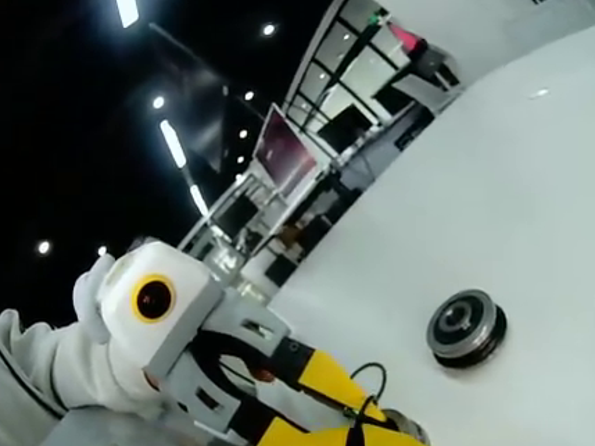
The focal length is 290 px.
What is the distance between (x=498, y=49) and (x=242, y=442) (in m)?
2.403

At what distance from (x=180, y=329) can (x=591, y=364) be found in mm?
207

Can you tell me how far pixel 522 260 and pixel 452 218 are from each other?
120 millimetres

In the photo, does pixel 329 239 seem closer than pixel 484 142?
No

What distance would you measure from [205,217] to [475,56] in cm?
441.0

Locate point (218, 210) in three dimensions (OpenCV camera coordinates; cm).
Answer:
(-136.2, -24.6, 493.1)

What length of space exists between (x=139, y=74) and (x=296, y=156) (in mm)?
2172

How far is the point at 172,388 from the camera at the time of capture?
0.145 meters

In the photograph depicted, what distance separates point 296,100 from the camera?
4427 millimetres

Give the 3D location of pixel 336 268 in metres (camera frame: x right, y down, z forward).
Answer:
(0.057, 0.068, 0.426)

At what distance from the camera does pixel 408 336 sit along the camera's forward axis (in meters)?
0.178

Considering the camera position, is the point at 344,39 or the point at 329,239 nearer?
the point at 329,239

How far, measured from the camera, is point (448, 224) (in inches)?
9.97

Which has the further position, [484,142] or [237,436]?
[484,142]

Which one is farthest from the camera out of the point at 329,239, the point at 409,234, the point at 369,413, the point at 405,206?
the point at 329,239

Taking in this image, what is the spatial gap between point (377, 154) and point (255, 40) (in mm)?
2049

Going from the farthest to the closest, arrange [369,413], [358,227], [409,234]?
1. [358,227]
2. [409,234]
3. [369,413]

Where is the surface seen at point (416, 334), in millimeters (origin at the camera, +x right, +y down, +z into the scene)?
(79, 73, 173)

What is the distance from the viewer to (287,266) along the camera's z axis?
4.050 metres

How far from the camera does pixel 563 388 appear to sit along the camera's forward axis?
0.064m

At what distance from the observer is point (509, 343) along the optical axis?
10.6 cm

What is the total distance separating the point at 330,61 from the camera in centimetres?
344.5

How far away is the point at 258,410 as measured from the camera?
0.124 meters
